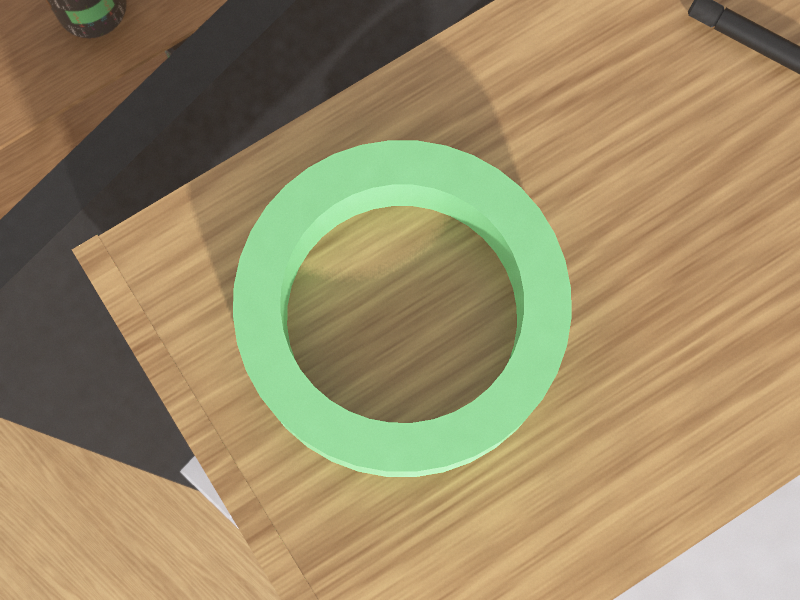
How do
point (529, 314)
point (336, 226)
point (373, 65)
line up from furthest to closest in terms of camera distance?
point (373, 65)
point (336, 226)
point (529, 314)

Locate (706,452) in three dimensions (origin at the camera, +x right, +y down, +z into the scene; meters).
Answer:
(0.099, 0.049, 0.401)

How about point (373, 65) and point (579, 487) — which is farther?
point (373, 65)

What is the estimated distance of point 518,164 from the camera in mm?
421

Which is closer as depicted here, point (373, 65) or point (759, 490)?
point (759, 490)

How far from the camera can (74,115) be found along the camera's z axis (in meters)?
1.454

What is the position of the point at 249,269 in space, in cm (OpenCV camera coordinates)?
(-4.7, -1.0, 38.9)

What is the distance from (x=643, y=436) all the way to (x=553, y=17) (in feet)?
0.485

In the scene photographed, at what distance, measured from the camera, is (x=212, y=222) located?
0.417 metres

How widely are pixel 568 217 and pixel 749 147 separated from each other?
67 millimetres

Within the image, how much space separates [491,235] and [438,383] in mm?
51

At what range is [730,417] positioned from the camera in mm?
403

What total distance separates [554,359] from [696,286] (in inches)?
2.48

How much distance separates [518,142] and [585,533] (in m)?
0.132

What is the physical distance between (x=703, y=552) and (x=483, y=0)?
1.658 feet

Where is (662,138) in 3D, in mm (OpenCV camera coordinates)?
(89, -55, 423)

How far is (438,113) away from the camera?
1.394 feet

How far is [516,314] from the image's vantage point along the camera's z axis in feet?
1.347

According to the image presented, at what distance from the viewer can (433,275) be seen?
41.3cm

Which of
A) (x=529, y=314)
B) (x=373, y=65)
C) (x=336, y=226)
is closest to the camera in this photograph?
(x=529, y=314)

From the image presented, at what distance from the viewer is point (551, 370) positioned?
38.2 centimetres

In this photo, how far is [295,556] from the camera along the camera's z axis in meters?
0.394

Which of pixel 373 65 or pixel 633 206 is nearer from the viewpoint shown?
pixel 633 206
